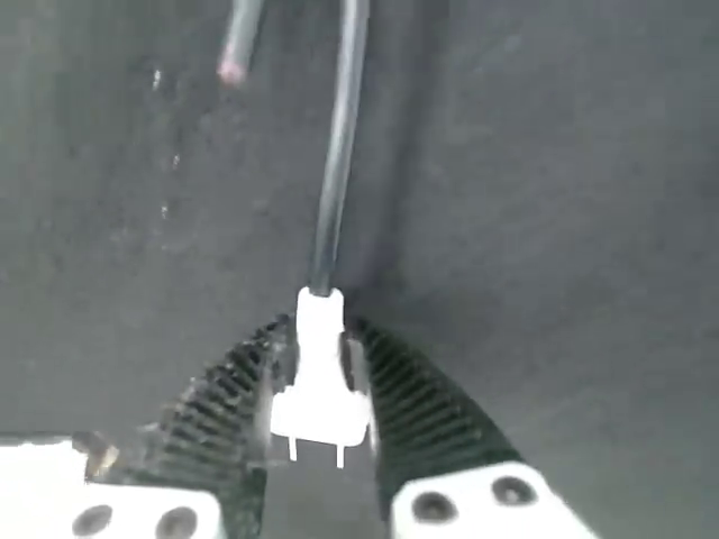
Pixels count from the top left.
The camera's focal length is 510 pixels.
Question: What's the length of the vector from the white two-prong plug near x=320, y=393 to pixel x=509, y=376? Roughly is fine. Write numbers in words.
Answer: Six centimetres

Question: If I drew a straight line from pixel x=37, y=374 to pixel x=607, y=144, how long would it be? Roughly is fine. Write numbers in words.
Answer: Eighteen centimetres

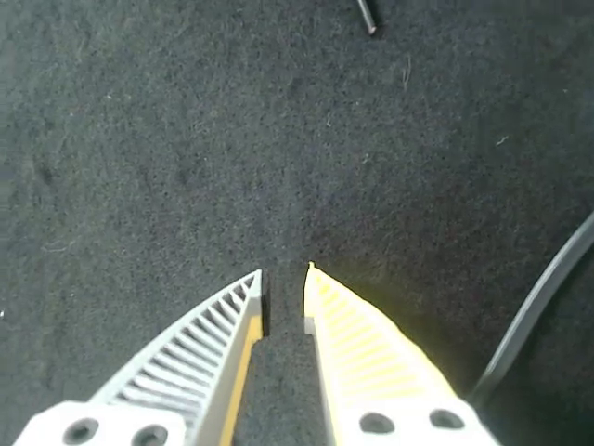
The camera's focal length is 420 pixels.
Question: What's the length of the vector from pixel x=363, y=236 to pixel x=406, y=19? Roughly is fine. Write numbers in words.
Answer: Seven centimetres

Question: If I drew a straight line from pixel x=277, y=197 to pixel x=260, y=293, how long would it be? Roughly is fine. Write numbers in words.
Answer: Four centimetres

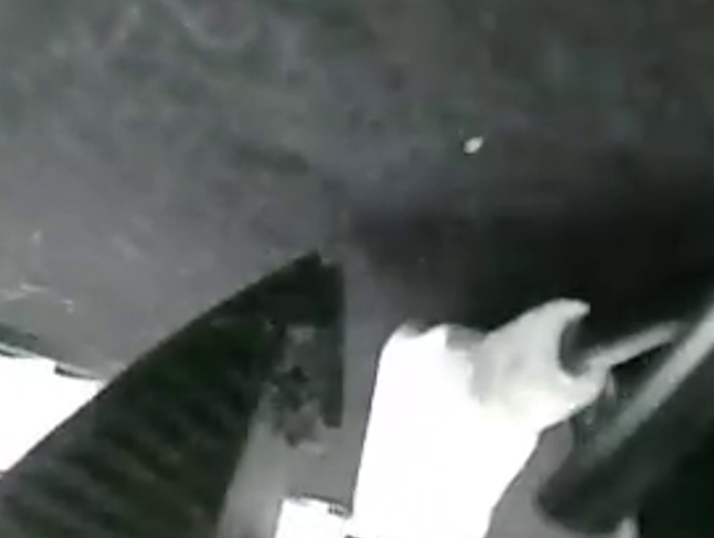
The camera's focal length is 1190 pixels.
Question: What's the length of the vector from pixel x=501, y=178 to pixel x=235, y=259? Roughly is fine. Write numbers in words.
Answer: Five centimetres

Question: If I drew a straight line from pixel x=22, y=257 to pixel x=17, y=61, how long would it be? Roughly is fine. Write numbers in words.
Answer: Six centimetres

